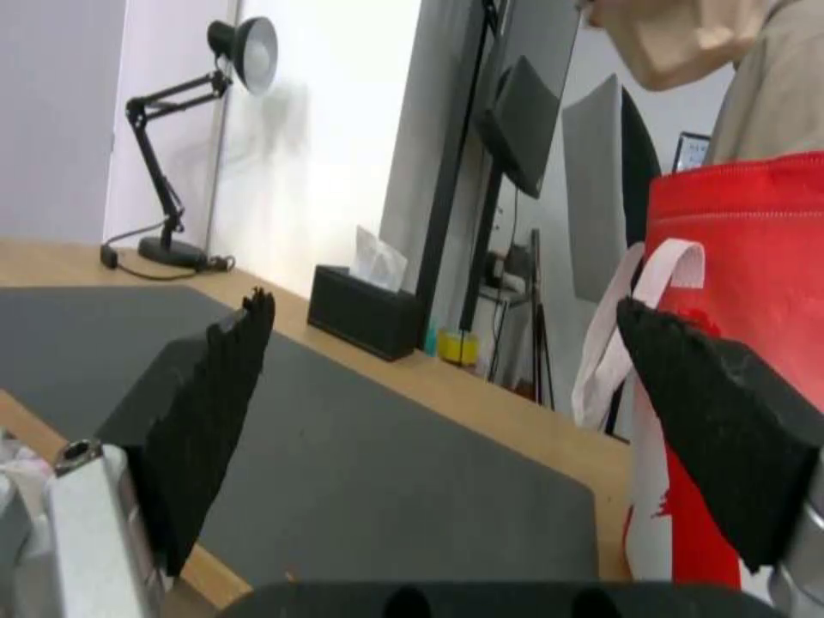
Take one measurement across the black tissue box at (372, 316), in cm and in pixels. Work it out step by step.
Actual size ≈ 22.7 cm
Edge pixels: (311, 292), (417, 334)
Size in the image = √((417 - 311)² + (334 - 292)²) = 114 px
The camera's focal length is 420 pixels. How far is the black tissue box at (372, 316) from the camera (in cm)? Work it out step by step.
Depth = focal length · actual size / size in the image = 420 · 22.7 / 114 = 83.6 cm
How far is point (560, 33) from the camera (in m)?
1.388
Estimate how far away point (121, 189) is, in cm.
127.4
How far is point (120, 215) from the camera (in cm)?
128.3
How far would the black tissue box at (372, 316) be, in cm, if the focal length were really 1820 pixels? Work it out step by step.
Depth = focal length · actual size / size in the image = 1820 · 22.7 / 114 = 362.4 cm
